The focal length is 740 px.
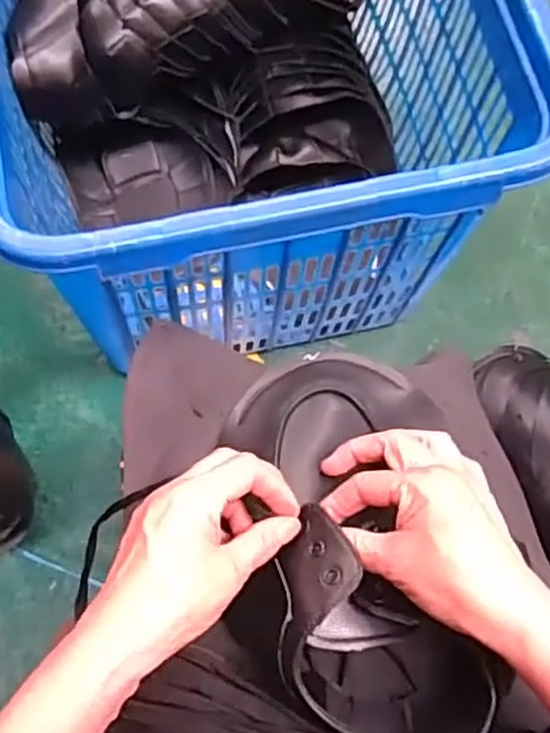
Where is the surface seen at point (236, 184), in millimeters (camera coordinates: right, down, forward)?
(-52, -231, 963)

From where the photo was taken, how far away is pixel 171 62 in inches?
33.69

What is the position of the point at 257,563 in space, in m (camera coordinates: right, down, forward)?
(-0.010, 0.104, 0.383)

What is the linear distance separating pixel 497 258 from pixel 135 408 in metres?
0.624

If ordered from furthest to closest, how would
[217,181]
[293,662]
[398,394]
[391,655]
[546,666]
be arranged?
1. [217,181]
2. [398,394]
3. [391,655]
4. [293,662]
5. [546,666]

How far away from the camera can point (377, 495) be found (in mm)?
399

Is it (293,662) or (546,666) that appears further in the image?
(293,662)

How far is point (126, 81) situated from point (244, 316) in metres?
0.299

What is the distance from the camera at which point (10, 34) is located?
2.627 ft

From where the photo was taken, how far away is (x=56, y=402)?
0.890 meters

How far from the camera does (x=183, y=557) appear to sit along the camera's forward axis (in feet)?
1.168

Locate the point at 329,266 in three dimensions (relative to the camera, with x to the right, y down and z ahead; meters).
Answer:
(0.051, -0.094, 0.724)

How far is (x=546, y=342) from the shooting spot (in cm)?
94.7

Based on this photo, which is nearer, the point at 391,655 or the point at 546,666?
the point at 546,666

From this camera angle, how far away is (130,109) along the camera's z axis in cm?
88.6

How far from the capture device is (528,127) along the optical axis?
0.666 m

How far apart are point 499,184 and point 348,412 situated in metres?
0.244

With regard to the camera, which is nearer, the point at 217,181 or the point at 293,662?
the point at 293,662

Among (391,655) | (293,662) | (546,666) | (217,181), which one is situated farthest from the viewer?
(217,181)

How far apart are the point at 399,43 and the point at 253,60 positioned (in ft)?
0.601

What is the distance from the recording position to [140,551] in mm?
357

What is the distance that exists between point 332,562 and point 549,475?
0.391 meters

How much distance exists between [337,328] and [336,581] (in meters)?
0.530
